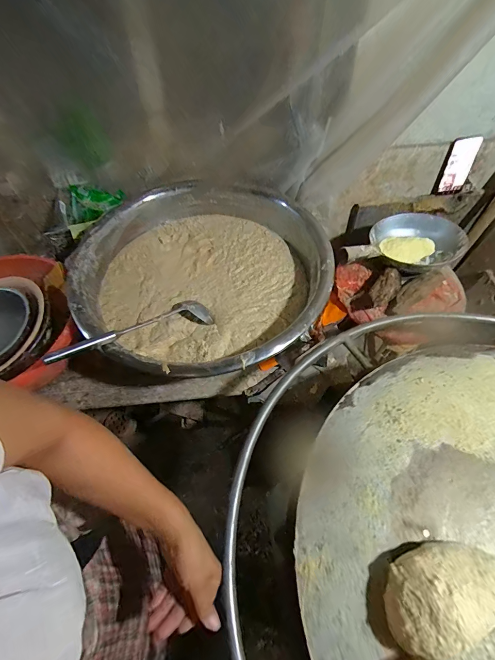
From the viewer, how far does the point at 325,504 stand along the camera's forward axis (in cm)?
45.9

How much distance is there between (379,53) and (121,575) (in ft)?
3.669

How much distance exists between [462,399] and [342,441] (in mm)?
211

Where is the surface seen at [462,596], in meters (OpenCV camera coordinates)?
(0.229, 0.283, 0.350)

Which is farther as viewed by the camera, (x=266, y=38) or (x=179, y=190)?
(x=179, y=190)

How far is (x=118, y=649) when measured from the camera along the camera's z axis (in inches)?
18.33

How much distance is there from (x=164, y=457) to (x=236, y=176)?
1068 mm

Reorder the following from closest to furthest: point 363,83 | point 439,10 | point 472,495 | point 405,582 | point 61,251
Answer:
point 405,582, point 472,495, point 439,10, point 363,83, point 61,251

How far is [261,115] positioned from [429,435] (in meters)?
0.796

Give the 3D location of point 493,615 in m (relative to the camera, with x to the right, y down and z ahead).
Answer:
(0.260, 0.302, 0.348)

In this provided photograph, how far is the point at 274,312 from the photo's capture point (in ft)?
2.545

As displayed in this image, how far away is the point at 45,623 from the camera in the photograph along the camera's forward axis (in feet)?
0.766

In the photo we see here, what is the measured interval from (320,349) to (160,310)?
39.0cm

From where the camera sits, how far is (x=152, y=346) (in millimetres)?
714

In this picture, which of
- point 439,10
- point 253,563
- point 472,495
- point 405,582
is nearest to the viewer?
point 405,582

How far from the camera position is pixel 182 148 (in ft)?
2.855

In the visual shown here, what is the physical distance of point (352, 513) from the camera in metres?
0.452

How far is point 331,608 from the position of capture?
40.0cm

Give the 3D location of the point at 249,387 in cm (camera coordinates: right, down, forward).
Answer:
(0.5, 13.6, 77.9)

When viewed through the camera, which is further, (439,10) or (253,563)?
(253,563)

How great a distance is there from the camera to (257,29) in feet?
2.242

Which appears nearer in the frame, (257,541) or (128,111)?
(128,111)
